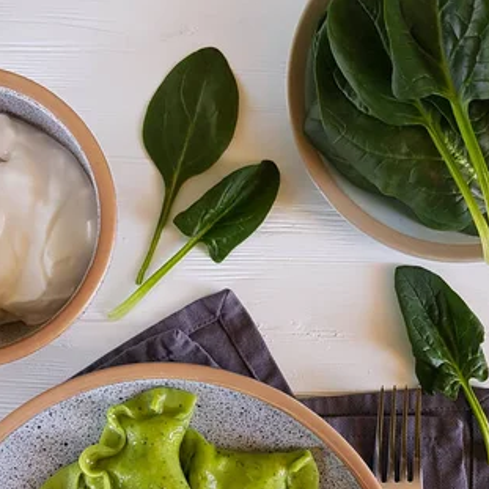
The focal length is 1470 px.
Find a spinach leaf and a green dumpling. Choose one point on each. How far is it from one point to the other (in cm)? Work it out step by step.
Spinach leaf: at (187, 126), depth ≈ 68.1 cm
Green dumpling: at (147, 474), depth ≈ 65.0 cm
Gap in the image plane ≈ 16.0 cm
Depth gap = 68.1 − 65.0 = 3.1 cm
Total distance = √(gap in the image plane² + depth gap²) = √(16.0² + 3.1²) = 16.3 cm
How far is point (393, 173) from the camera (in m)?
0.625
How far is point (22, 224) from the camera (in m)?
0.640
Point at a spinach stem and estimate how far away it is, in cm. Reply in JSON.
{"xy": [158, 231], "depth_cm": 68.2}
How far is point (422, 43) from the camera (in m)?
0.599
